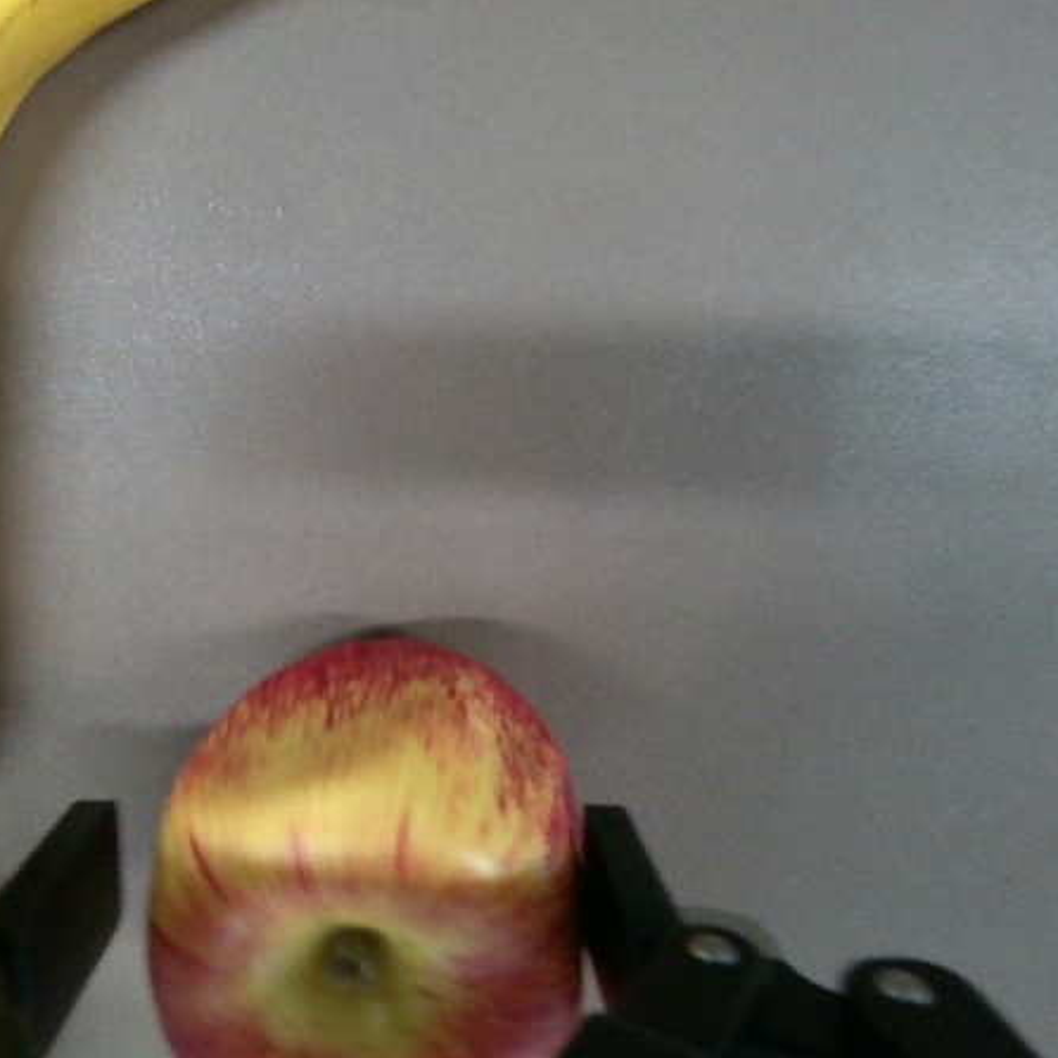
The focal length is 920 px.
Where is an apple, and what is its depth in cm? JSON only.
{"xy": [364, 883], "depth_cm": 12.0}
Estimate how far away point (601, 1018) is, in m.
0.09
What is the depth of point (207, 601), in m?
0.18
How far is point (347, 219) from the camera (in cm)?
16.6
